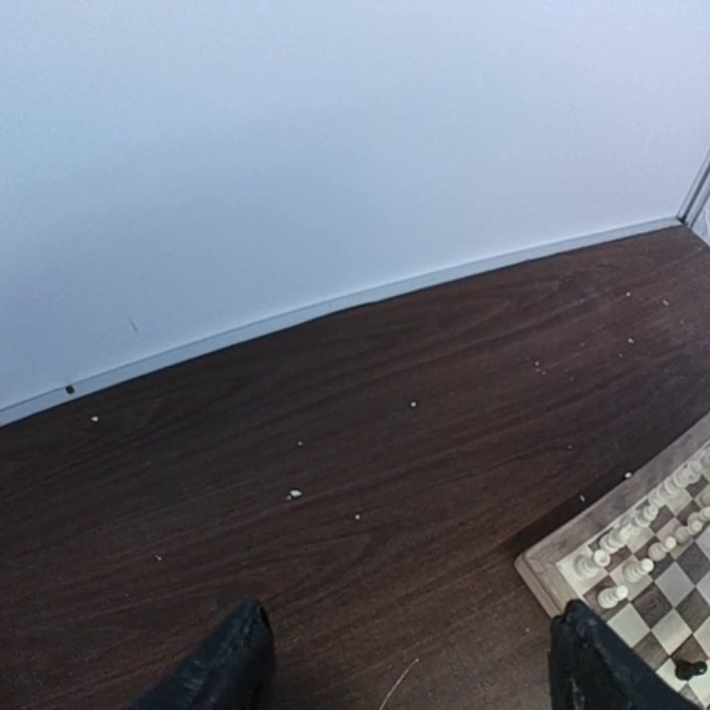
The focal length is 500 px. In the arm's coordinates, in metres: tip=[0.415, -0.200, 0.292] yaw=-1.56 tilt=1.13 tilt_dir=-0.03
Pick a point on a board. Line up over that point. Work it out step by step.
Board: at (688, 607)
Going straight down, the gripper lands at: (375, 694)
Error right in the image ≈ 0.255 m
Error up in the image ≈ 0.051 m
Image right, in the arm's axes = (cos(yaw), sin(yaw)) = (cos(-1.56), sin(-1.56)) = (0.011, -1.000)
Image up, in the arm's axes = (-sin(yaw), cos(yaw)) = (1.000, 0.011)
Move = error right × image right + error up × image up = 0.255 × (0.011, -1.000) + 0.051 × (1.000, 0.011) = (0.054, -0.254) m
Goal = tip + move = (0.415, -0.200) + (0.054, -0.254) = (0.469, -0.454) m
Distance to move = √(0.054² + (-0.254)²) = 0.260 m
Lined up before the move (within 0.02 m)? 0.260 ≥ 0.02, so no
